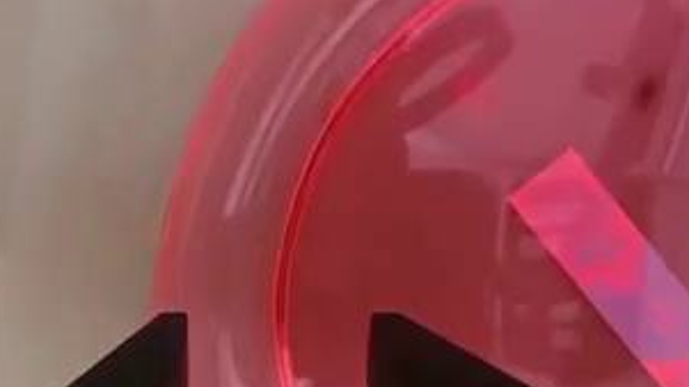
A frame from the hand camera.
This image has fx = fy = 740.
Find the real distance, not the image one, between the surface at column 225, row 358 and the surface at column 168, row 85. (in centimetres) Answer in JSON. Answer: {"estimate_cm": 4.5}
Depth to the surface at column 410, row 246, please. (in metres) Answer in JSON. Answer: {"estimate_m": 0.119}
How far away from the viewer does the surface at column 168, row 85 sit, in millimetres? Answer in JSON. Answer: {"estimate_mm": 113}
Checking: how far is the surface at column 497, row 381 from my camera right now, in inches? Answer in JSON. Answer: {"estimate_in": 3.3}
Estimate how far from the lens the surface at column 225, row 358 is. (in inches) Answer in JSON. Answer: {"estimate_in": 4.7}
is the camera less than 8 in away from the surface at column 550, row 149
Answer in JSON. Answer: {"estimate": true}
